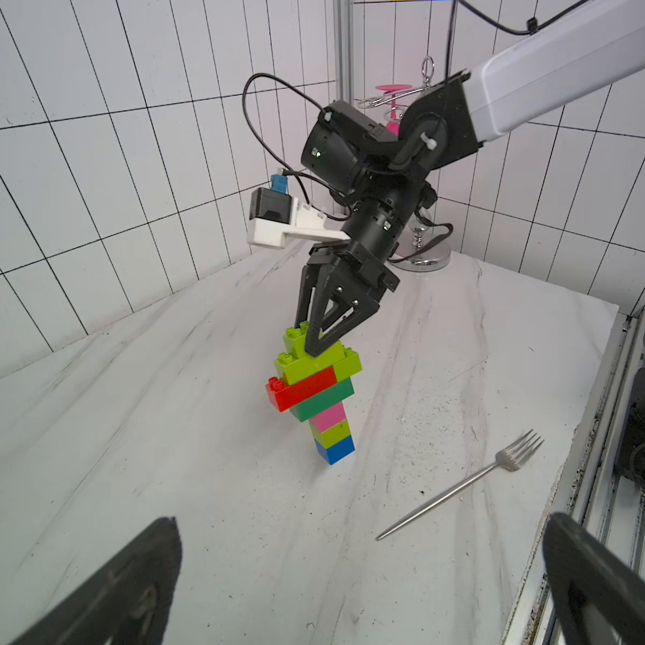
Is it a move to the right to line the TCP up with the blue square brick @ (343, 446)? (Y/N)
N
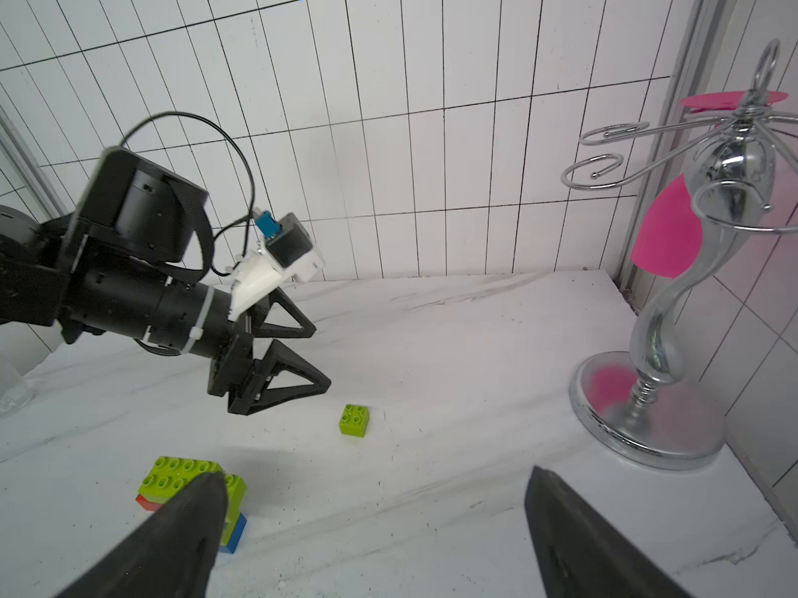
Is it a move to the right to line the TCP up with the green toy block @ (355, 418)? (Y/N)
N
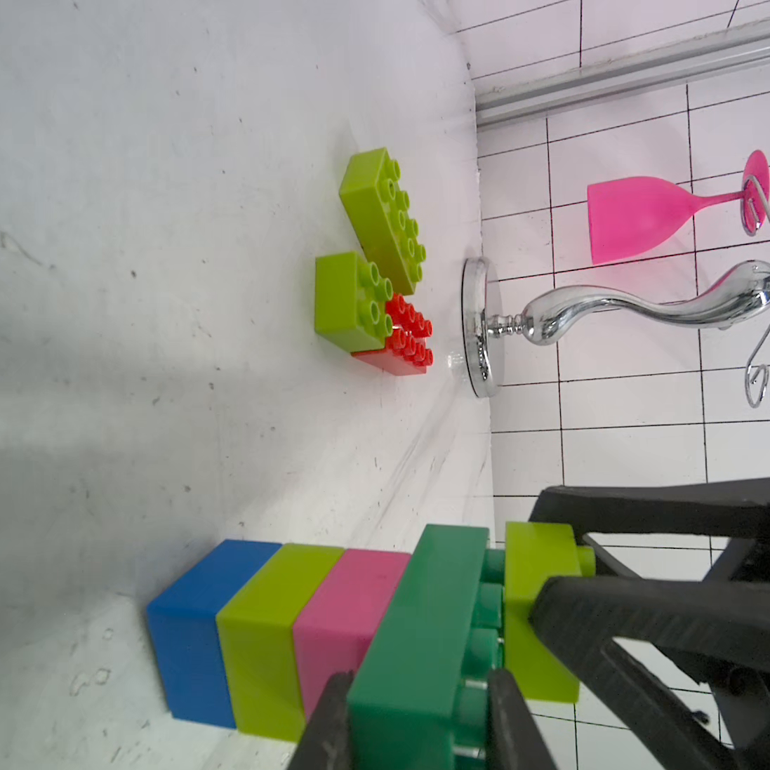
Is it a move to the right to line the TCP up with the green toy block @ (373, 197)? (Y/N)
N
